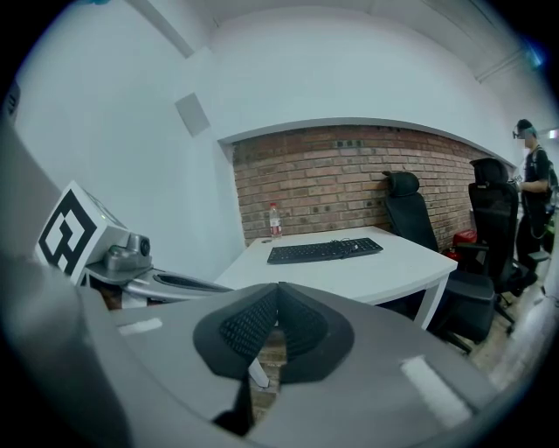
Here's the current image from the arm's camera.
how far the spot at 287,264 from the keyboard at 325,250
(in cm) My estimate is 15.6 centimeters.
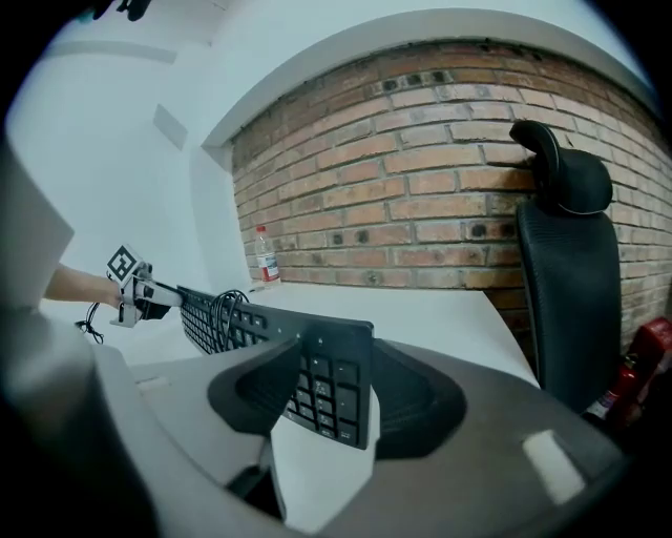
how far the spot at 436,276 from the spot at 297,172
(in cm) My estimate is 51.2 centimeters.
